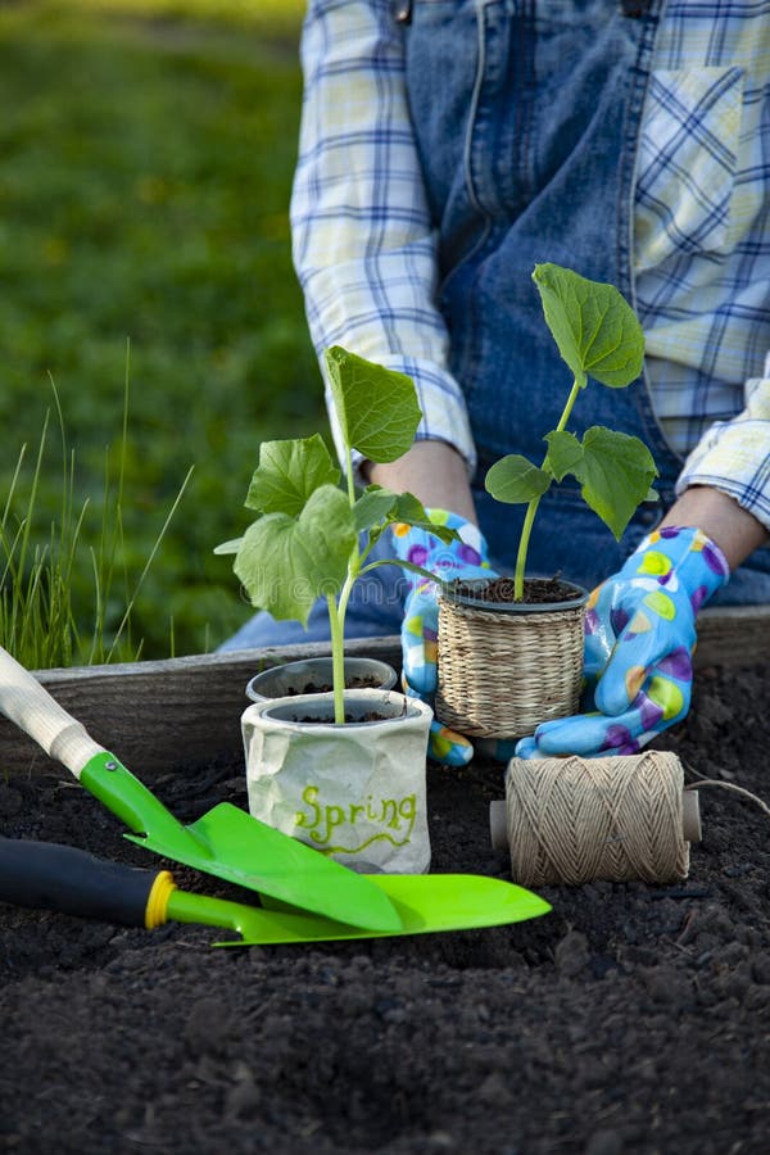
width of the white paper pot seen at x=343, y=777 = 8.8 cm
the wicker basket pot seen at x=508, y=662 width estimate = 8.5 cm
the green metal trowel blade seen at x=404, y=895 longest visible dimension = 18.2 cm
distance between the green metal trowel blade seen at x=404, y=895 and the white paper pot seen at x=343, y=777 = 6.6 cm
